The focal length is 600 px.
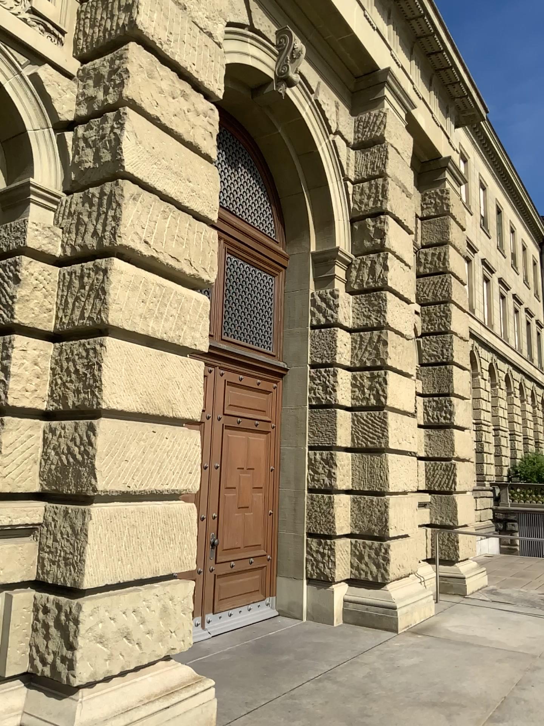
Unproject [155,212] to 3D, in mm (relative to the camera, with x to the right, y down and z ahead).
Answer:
(-770, -953, 4043)

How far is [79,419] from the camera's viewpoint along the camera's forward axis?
3.71m

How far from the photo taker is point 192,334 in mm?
4281

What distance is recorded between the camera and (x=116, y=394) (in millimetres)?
3736

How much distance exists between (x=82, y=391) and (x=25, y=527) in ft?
2.84

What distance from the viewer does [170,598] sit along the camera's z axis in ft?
12.7

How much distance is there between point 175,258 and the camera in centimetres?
415

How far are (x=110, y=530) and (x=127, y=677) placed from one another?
2.83 ft

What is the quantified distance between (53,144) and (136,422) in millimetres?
1977

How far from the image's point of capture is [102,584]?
11.5 ft

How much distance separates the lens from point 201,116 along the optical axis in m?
4.61

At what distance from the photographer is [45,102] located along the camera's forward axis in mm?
4090

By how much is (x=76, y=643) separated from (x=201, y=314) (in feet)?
7.34

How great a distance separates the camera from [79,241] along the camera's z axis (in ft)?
13.0

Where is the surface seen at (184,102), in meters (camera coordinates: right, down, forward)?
(-0.64, -1.87, 4.46)

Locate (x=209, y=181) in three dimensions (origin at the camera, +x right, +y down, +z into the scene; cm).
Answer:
(-47, -132, 461)

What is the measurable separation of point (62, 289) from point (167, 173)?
1.08m
